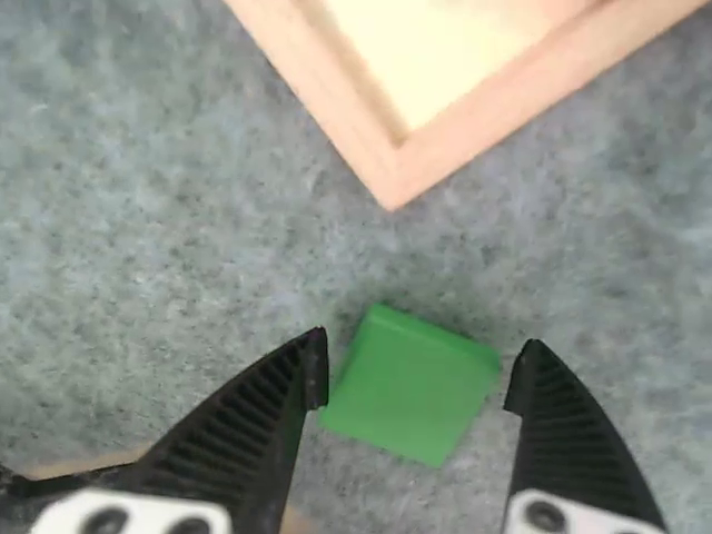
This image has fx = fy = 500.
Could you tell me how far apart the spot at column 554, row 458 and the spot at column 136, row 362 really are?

4.1 in.

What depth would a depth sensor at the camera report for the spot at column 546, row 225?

4.6 in.

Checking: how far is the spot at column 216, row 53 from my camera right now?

4.0 in.

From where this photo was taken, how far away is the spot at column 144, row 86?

4.1 in.

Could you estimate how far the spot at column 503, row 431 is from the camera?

5.6 in.

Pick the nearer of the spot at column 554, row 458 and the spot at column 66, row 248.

The spot at column 554, row 458.

